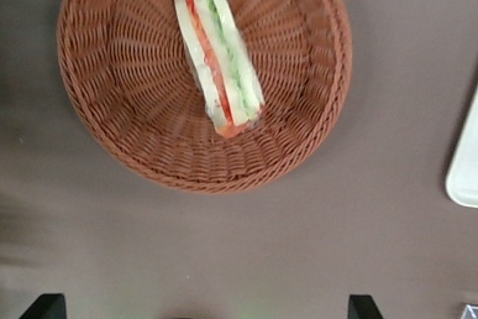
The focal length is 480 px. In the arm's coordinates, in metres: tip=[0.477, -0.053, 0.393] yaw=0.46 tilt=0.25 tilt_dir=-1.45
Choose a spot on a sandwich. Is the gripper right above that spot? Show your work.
Sandwich: at (219, 59)
Where the gripper would land: (258, 76)
Gap right in the image: about -0.035 m
Gap up in the image: about 0.015 m
Image right, in the arm's axes = (cos(yaw), sin(yaw)) = (cos(0.46), sin(0.46)) = (0.896, 0.444)
Image up, in the arm's axes = (-sin(yaw), cos(yaw)) = (-0.444, 0.896)
Move = gap right * image right + gap up * image up = -0.035 * (0.896, 0.444) + 0.015 * (-0.444, 0.896) = (-0.038, -0.002) m
Target = tip + move = (0.477, -0.053) + (-0.038, -0.002) = (0.439, -0.055) m
Length of the move = sqrt((-0.038)^2 + (-0.002)^2) = 0.038 m
Lined up (within 0.02 m)? 0.038 >= 0.02, so no
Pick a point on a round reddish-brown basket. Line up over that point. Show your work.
Round reddish-brown basket: at (120, 118)
Where the gripper would land: (258, 76)
Gap right in the image: about -0.159 m
Gap up in the image: about -0.065 m
Image right, in the arm's axes = (cos(yaw), sin(yaw)) = (cos(0.46), sin(0.46)) = (0.896, 0.444)
Image up, in the arm's axes = (-sin(yaw), cos(yaw)) = (-0.444, 0.896)
Move = gap right * image right + gap up * image up = -0.159 * (0.896, 0.444) + (-0.065) * (-0.444, 0.896) = (-0.114, -0.129) m
Target = tip + move = (0.477, -0.053) + (-0.114, -0.129) = (0.363, -0.182) m
Length of the move = sqrt((-0.114)^2 + (-0.129)^2) = 0.172 m
Already lined up (within 0.02 m)? 0.172 >= 0.02, so no
